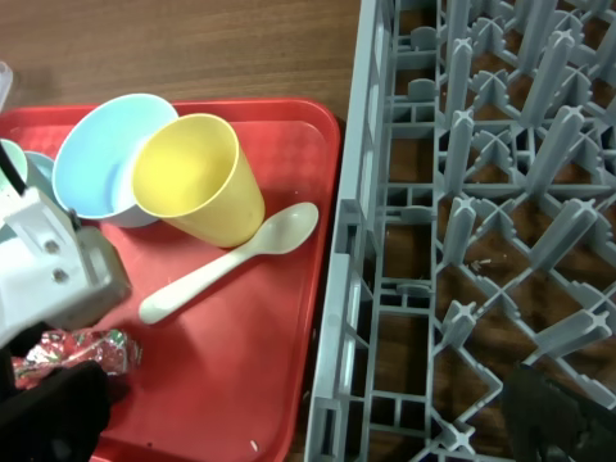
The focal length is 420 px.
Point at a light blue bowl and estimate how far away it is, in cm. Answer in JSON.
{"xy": [107, 139], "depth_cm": 37.5}
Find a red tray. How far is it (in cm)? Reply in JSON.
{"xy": [212, 399], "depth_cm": 28.8}
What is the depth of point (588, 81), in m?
0.282
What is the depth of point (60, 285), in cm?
19.7
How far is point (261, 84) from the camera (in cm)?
39.6
